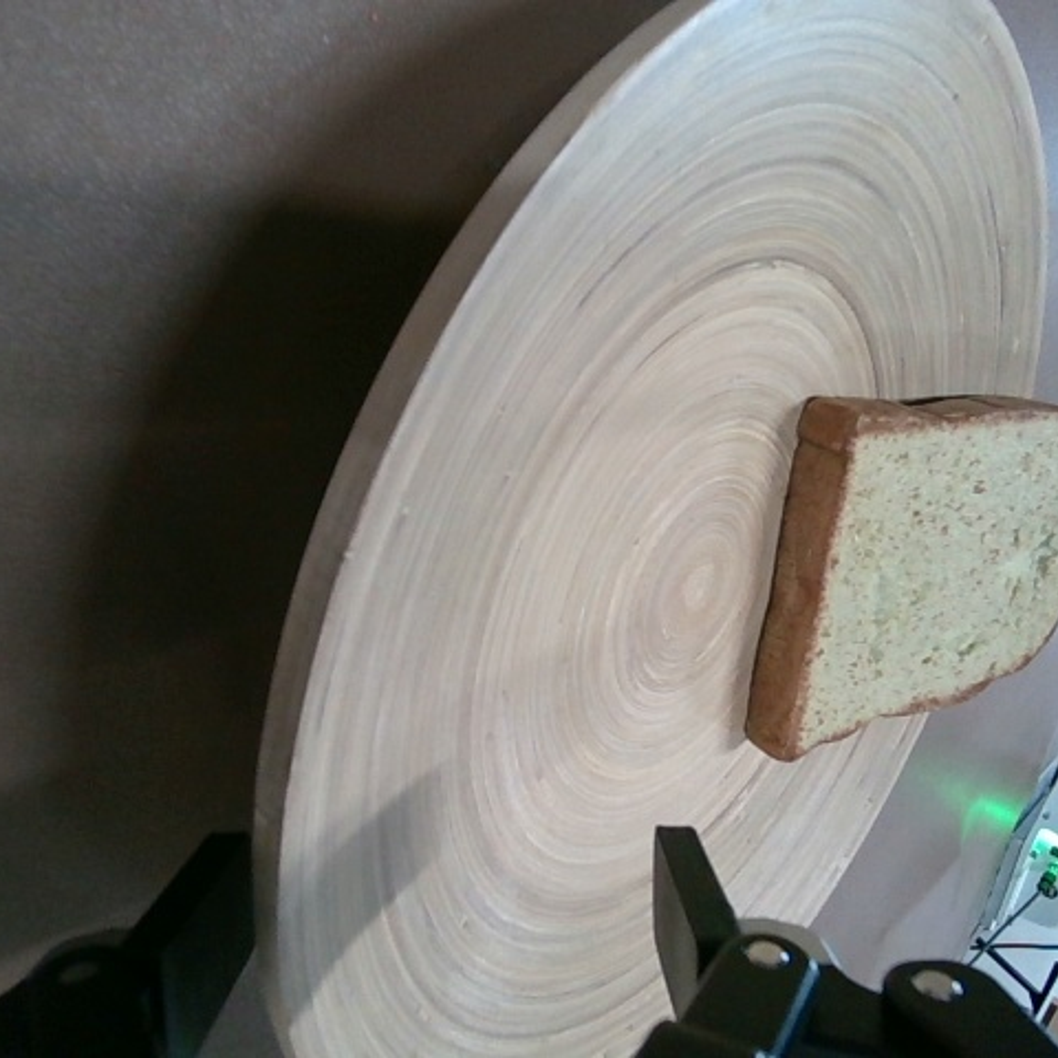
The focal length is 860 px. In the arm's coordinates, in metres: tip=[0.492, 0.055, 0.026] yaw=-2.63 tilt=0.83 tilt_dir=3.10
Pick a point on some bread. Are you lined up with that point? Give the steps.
Bread: at (933, 560)
Spot straight below the gripper: (424, 833)
Error right in the picture ≈ 0.189 m
Error up in the picture ≈ -0.004 m
Picture right, in the arm's axes = (cos(yaw), sin(yaw)) = (cos(-2.63), sin(-2.63)) = (-0.872, -0.490)
Picture up, in the arm's axes = (-sin(yaw), cos(yaw)) = (0.490, -0.872)
Move = error right · picture right + error up · picture up = 0.189 · (-0.872, -0.490) + (-0.004) · (0.490, -0.872) = (-0.167, -0.089) m
Target = tip + move = (0.492, 0.055) + (-0.167, -0.089) = (0.325, -0.034) m
Length of the move = √((-0.167)² + (-0.089)²) = 0.189 m
Lined up (within 0.02 m)? 0.189 ≥ 0.02, so no
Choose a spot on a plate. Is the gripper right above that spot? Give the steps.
Plate: at (613, 552)
Spot straight below the gripper: (424, 833)
Error right in the picture ≈ 0.070 m
Error up in the picture ≈ 0.033 m
Picture right, in the arm's axes = (cos(yaw), sin(yaw)) = (cos(-2.63), sin(-2.63)) = (-0.872, -0.490)
Picture up, in the arm's axes = (-sin(yaw), cos(yaw)) = (0.490, -0.872)
Move = error right · picture right + error up · picture up = 0.070 · (-0.872, -0.490) + 0.033 · (0.490, -0.872) = (-0.045, -0.063) m
Target = tip + move = (0.492, 0.055) + (-0.045, -0.063) = (0.447, -0.008) m
Length of the move = √((-0.045)² + (-0.063)²) = 0.077 m
Lined up (within 0.02 m)? 0.077 ≥ 0.02, so no
